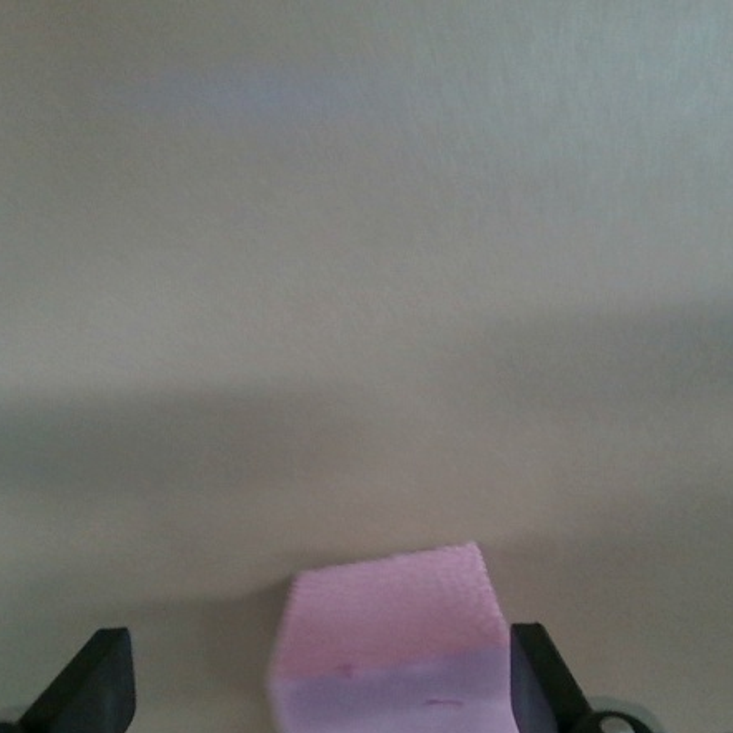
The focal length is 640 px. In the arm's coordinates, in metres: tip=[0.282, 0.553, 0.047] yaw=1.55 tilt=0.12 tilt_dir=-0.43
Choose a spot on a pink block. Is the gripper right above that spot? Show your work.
Pink block: pixel (390, 667)
Where the gripper would land: (324, 634)
Gap right in the picture ≈ 0.017 m
Gap up in the picture ≈ -0.001 m
Picture right, in the arm's axes = (cos(yaw), sin(yaw)) = (cos(1.55), sin(1.55)) = (0.021, 1.000)
Picture up, in the arm's axes = (-sin(yaw), cos(yaw)) = (-1.000, 0.021)
Move = gap right × picture right + gap up × picture up = 0.017 × (0.021, 1.000) + (-0.001) × (-1.000, 0.021) = (0.001, 0.017) m
New position = tip + move = (0.282, 0.553) + (0.001, 0.017) = (0.283, 0.570) m
Length of the move = √(0.001² + 0.017²) = 0.017 m
Lined up (within 0.02 m)? 0.017 < 0.02, so yes
